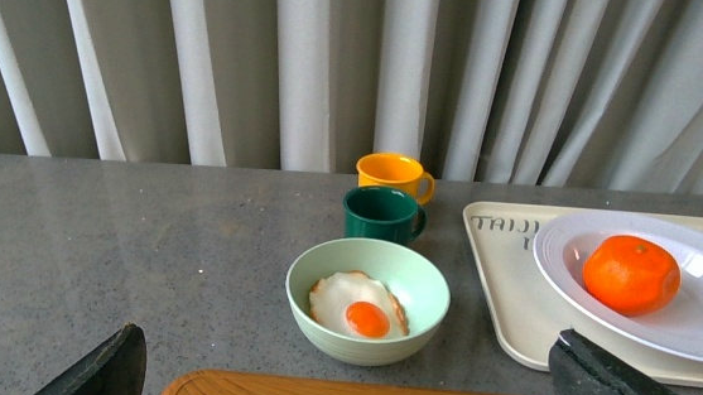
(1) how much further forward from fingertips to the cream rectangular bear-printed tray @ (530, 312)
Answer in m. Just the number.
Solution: 0.282
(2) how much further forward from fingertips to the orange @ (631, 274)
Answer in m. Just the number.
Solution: 0.270
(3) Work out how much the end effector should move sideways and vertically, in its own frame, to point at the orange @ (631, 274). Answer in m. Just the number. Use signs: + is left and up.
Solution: [-0.272, -0.168]
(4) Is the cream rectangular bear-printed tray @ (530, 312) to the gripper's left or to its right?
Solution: right
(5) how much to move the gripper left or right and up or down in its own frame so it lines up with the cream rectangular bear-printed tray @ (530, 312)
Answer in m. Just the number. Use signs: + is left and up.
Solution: [-0.203, -0.217]
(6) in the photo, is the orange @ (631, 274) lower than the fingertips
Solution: no
